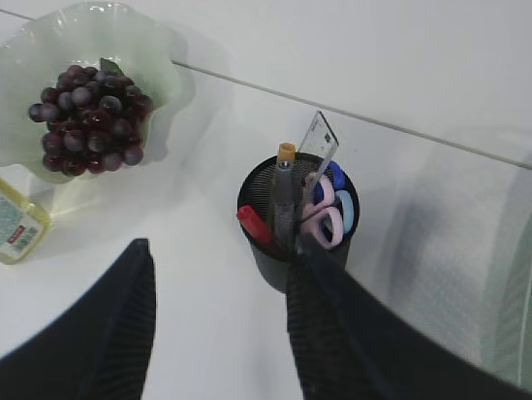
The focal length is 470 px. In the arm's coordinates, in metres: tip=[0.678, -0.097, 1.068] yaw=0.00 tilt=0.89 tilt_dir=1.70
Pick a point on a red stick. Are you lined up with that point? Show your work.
Red stick: pixel (254, 223)
Where the gripper would land if it went straight down: (271, 340)
Gap right in the picture ≈ -0.002 m
Gap up in the picture ≈ 0.060 m
Picture right, in the arm's axes = (cos(yaw), sin(yaw)) = (cos(0.00), sin(0.00)) = (1.000, 0.000)
Picture up, in the arm's axes = (-sin(yaw), cos(yaw)) = (0.000, 1.000)
Move = gap right × picture right + gap up × picture up = -0.002 × (1.000, 0.000) + 0.060 × (0.000, 1.000) = (-0.002, 0.060) m
Goal = tip + move = (0.678, -0.097) + (-0.002, 0.060) = (0.676, -0.037) m
Distance to move = √((-0.002)² + 0.060²) = 0.060 m
Lined up (within 0.02 m)? 0.060 ≥ 0.02, so no
